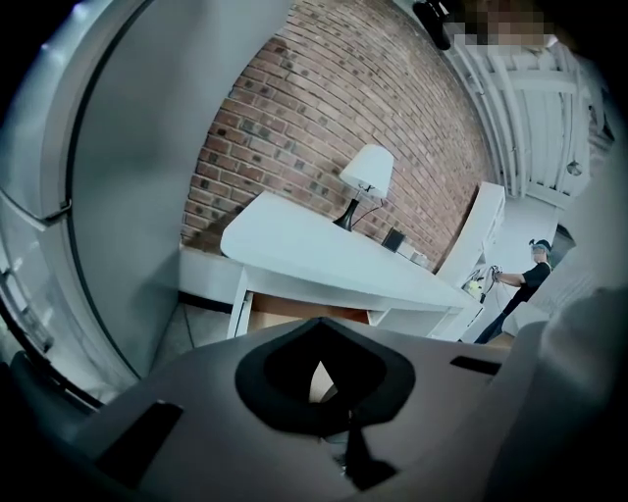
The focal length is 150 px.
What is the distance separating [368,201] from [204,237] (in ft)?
2.873

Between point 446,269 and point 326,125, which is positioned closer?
point 326,125

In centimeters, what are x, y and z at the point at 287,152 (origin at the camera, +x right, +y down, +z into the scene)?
(-12.1, -41.5, 57.2)

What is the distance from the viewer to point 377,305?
288mm

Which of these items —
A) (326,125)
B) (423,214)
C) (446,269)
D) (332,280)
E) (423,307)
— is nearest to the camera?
(332,280)

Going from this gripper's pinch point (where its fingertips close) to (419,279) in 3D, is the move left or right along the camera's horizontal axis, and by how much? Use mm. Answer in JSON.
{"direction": "right", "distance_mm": 288}

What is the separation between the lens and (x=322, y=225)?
41.8 centimetres

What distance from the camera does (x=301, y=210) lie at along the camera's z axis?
1.798 feet

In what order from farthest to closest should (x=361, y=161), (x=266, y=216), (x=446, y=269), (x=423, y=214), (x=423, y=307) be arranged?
(x=446, y=269) > (x=423, y=214) > (x=361, y=161) > (x=423, y=307) > (x=266, y=216)

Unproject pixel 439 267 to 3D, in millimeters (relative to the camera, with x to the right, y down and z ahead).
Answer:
(1417, 219, 1403)

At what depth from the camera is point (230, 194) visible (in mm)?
579

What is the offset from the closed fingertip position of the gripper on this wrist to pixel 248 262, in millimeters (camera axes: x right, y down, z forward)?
(-60, -42, 2)

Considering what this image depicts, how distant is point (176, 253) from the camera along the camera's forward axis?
0.549 metres

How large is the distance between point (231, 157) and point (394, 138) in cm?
84.2

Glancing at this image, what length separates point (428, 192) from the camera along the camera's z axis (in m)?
0.893

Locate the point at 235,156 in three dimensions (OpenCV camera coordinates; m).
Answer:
(-0.332, -0.382, 0.516)

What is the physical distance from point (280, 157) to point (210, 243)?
0.521 m

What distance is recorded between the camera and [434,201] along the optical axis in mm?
946

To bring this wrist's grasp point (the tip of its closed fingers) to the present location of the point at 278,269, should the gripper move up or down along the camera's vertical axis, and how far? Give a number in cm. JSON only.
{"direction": "up", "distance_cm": 3.6}

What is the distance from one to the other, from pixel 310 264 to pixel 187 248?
771 mm

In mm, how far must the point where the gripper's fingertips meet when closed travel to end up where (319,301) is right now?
130

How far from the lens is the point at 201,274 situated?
64.9 centimetres

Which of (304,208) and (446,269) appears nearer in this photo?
(304,208)

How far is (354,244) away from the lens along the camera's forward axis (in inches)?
15.25

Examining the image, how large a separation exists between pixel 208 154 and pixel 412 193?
3.788 feet

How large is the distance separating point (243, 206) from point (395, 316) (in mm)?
721

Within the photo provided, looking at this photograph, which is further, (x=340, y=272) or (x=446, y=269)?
(x=446, y=269)
